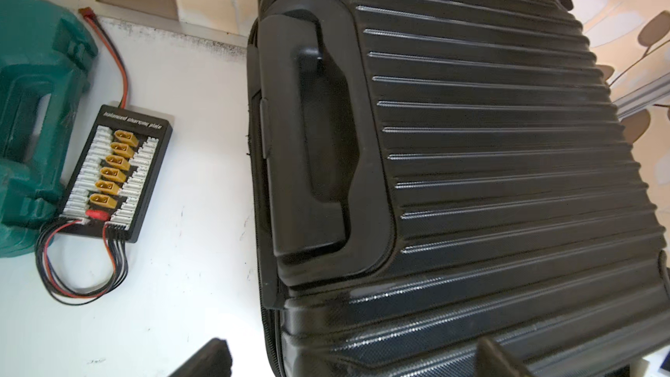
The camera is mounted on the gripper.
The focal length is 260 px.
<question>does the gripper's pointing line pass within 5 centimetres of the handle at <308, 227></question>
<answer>Yes.</answer>
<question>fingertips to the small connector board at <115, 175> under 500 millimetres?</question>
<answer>Yes.</answer>
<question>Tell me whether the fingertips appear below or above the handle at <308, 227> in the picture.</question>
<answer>In the picture, the fingertips are below the handle at <308, 227>.</answer>
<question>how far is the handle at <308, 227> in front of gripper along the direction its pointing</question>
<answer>About 0.068 metres along the axis.</answer>
